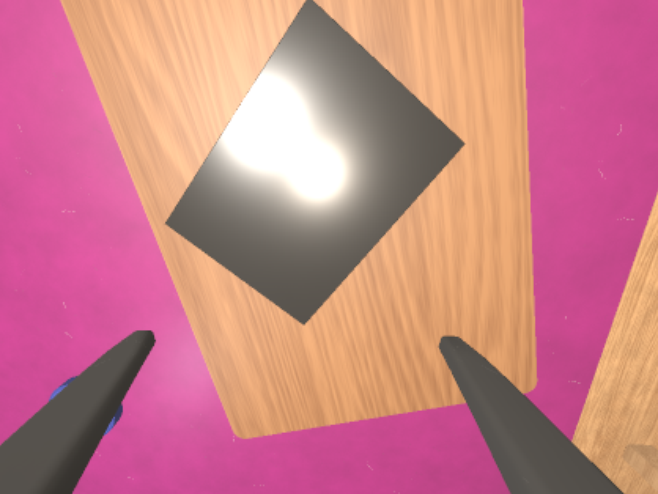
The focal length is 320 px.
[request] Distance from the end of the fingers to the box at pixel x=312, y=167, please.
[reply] roughly 23.7 centimetres
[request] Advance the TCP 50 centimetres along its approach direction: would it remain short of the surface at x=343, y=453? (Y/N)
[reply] N
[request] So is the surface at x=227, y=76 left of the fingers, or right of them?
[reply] left
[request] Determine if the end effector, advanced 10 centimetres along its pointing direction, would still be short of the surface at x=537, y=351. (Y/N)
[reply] Y
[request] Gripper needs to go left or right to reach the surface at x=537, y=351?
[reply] right
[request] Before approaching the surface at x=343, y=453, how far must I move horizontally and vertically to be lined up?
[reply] 5.8 centimetres to the right; 37.7 centimetres down
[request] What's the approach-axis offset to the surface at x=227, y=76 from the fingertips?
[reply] roughly 28.7 centimetres
